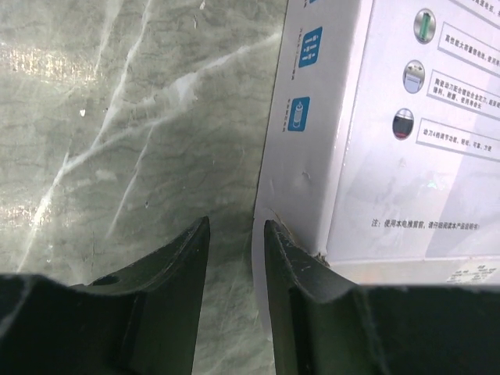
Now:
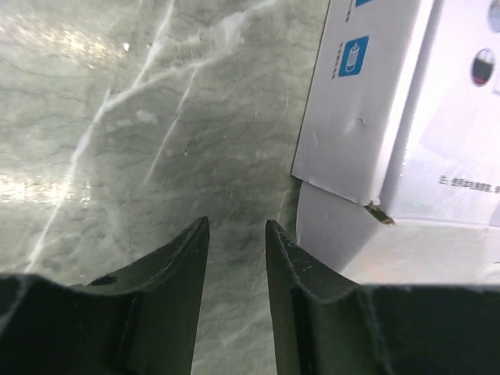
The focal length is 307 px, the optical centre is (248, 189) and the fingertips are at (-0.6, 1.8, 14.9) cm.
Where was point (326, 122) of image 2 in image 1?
[279, 172]
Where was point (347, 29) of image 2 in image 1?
[293, 86]
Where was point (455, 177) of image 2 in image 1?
[387, 219]
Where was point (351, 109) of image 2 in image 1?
[298, 164]
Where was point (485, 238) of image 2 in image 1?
[424, 269]
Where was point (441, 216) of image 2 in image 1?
[378, 254]
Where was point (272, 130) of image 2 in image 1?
[230, 177]
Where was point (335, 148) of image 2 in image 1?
[287, 198]
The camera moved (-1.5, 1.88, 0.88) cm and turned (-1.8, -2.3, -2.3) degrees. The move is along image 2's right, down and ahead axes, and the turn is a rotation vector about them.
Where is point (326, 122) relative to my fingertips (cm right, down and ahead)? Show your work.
Match in image 1: (279, 172)
Lens distortion: small
Corrected for the turn = (279, 172) rotated by (1.8, 2.3, 2.3) degrees = (292, 164)
Parallax in y = 164 − 122 = 42 px
Pixels from centre = 164 − 189 = -25 px
Depth = (focal length × move down − pixels from centre × move ahead) ÷ parallax = (307 × 1.88 − (-25) × 0.88) ÷ 42 = (577.16 − (-22)) ÷ 42 = 599.16 ÷ 42 = 14.3 cm
Right of the camera = (x − centre x) × depth ÷ focal length = (326 − 248) × 14.3 ÷ 307 = 3.6 cm
Down from the camera = (y − centre y) × depth ÷ focal length = (122 − 189) × 14.3 ÷ 307 = -3.1 cm
From the fingertips = (right, down, depth) − fingertips = (3.6, -3.1, 14.3) − (-0.6, 1.8, 14.9) = (4.2, -4.9, -0.6) cm
If I closed now, would that point be between the fingertips? no
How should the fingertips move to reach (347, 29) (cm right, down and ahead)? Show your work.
Match in image 1: (293, 86)
Lens distortion: small
Corrected for the turn = (293, 86) rotated by (1.8, 2.3, 2.3) degrees = (311, 77)
Parallax in y = 77 − 29 = 48 px
Pixels from centre = 77 − 189 = -112 px
Depth = (focal length × move down − pixels from centre × move ahead) ÷ parallax = (307 × 1.88 − (-112) × 0.88) ÷ 48 = (577.16 − (-98.56)) ÷ 48 = 675.72 ÷ 48 = 14.1 cm
Right of the camera ≈ 4.6 cm
Down from the camera ≈ -7.5 cm
From the fingertips = (right, down, depth) − fingertips = (4.6, -7.5, 14.1) − (-0.6, 1.8, 14.9) = (5.2, -9.3, -0.8) cm
If I closed now, would that point be between the fingertips? no
